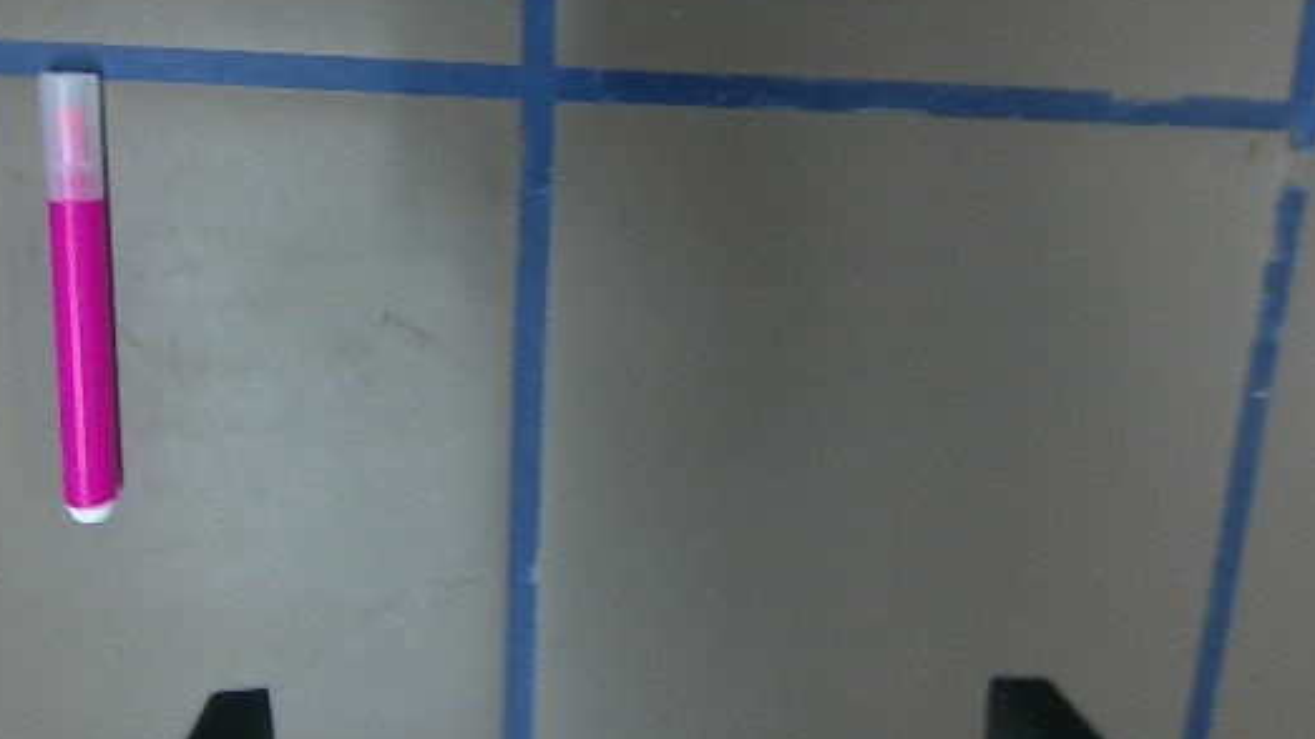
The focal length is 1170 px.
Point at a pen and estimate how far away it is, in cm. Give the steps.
Position in the image: (84, 300)
Edge pixels: (70, 70), (96, 522)
Size in pixels = sqrt((96 - 70)^2 + (522 - 70)^2) = 453 px
True size: about 13.4 cm
Distance from the camera = focal length * true size / size in pixels = 1170 * 13.4 / 453 = 34.6 cm
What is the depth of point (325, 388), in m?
0.35
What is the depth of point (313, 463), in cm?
35.2
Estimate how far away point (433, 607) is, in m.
0.36
